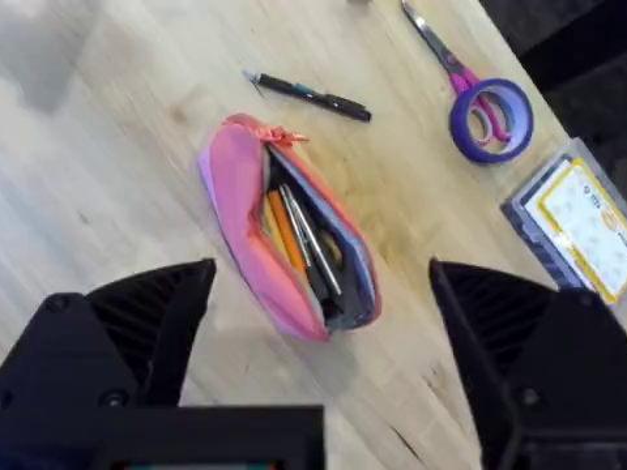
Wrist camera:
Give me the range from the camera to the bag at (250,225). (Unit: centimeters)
39.5 centimeters
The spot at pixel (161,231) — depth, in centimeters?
44.9 centimeters
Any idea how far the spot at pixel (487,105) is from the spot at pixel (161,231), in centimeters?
40.2 centimeters
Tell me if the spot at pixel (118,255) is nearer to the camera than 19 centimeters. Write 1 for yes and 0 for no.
0
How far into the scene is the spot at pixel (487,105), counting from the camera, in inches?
22.4 inches
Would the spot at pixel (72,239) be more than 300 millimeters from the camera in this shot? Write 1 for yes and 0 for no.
1
